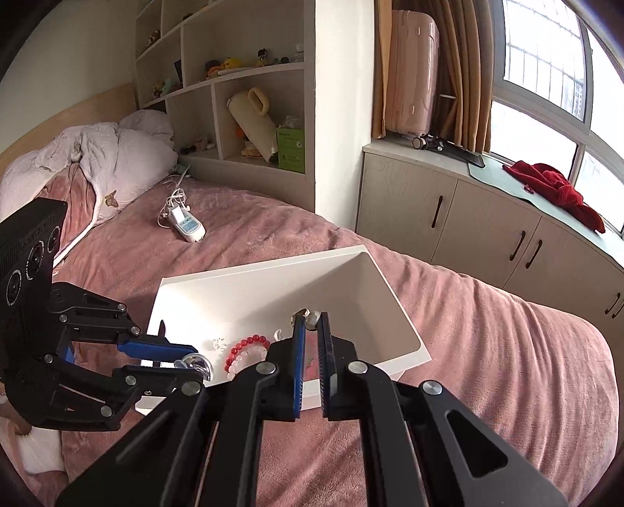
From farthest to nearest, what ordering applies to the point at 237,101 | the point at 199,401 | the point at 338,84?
1. the point at 237,101
2. the point at 338,84
3. the point at 199,401

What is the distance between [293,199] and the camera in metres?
0.67

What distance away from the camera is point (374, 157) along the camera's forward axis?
80.3cm

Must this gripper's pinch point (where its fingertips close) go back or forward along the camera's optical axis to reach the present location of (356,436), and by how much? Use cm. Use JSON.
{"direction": "forward", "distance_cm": 8.6}

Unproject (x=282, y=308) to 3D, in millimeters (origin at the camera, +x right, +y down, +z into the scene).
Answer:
(-43, 73, 350)

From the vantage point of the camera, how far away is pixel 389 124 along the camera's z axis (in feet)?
2.78

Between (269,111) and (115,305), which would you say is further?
(269,111)

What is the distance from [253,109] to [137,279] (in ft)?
1.85

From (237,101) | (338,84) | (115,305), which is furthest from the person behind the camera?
(237,101)

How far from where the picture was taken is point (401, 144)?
0.88 m

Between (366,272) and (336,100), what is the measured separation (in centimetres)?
48.3

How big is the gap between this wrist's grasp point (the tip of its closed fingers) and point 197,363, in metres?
0.09

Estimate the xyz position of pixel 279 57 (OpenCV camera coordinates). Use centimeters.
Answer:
(-9.8, -61.2, 53.3)

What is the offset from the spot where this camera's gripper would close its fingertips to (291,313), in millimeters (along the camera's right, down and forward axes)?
(-32, 45, 227)

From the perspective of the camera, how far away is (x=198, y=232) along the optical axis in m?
0.52

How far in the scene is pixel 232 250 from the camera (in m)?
0.47

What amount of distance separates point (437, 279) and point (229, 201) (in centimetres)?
54.2

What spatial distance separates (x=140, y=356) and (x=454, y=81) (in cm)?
127.1

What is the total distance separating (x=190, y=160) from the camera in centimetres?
82.8

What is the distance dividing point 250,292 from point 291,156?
41.8 centimetres

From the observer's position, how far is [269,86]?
1.889 feet

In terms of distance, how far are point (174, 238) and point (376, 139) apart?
2.821ft

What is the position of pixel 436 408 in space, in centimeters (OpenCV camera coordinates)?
(3.8, 4.6, 5.6)

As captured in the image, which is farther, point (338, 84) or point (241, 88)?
point (241, 88)

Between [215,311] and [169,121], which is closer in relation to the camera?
[215,311]

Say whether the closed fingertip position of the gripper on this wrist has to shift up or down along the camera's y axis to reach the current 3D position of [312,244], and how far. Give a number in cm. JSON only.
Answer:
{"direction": "up", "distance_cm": 6.6}

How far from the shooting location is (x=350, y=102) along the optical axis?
597 millimetres
